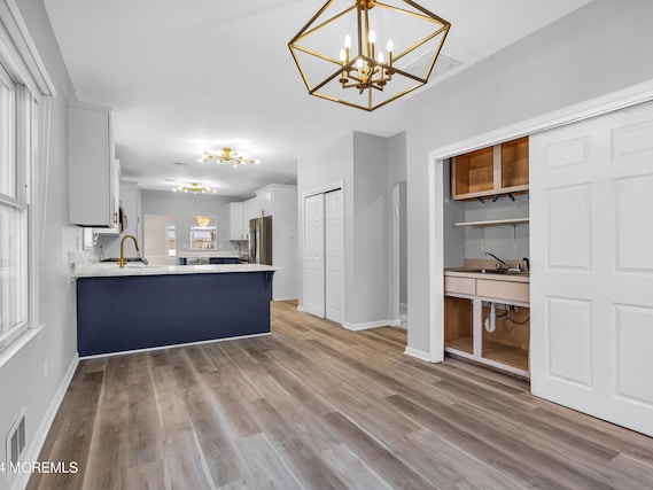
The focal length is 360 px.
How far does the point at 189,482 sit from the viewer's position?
5.78 ft

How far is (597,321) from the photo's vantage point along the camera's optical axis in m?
2.37

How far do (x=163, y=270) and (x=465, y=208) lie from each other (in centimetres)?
359

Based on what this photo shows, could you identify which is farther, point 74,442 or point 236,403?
point 236,403

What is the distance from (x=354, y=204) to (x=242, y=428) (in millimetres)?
3249

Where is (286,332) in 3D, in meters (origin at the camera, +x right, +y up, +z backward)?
(-0.54, -1.18, -4.83)

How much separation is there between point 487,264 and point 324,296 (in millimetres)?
2604

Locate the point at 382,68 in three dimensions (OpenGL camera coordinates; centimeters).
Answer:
(31, 96, -194)

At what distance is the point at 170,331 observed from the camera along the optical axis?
4177 mm

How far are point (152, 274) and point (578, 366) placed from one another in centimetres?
408

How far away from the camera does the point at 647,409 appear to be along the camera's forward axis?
6.97 ft

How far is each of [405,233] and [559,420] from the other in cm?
340

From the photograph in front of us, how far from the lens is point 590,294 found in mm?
2411

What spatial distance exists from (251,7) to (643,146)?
103 inches

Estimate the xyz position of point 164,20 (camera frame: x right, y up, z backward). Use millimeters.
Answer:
(-1129, 1570, -2510)

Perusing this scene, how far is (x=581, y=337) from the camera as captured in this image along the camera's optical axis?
2.47 m

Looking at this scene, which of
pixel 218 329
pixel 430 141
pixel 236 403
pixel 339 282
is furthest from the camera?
pixel 339 282

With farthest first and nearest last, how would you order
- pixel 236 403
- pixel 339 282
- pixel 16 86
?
pixel 339 282, pixel 236 403, pixel 16 86

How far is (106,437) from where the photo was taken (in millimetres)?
2176

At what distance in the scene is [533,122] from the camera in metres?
2.67

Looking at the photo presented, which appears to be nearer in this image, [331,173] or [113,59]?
[113,59]

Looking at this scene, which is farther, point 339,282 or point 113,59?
point 339,282

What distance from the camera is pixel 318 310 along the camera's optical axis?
19.0ft
